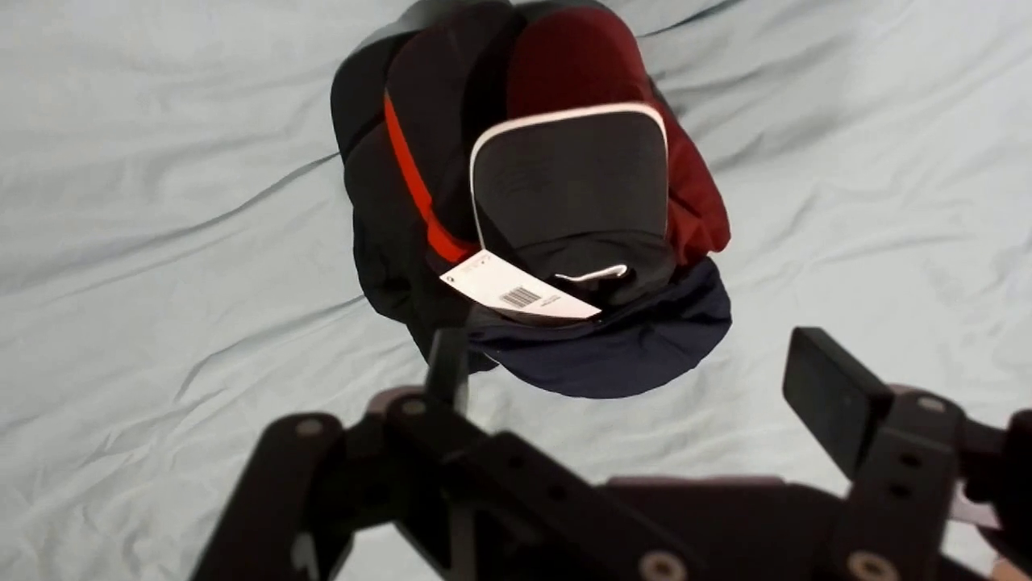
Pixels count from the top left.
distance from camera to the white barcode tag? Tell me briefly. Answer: Depth: 0.381 metres.
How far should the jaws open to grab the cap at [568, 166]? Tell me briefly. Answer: Just about 0.120 metres.
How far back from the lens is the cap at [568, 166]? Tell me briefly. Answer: It's roughly 0.352 metres from the lens.
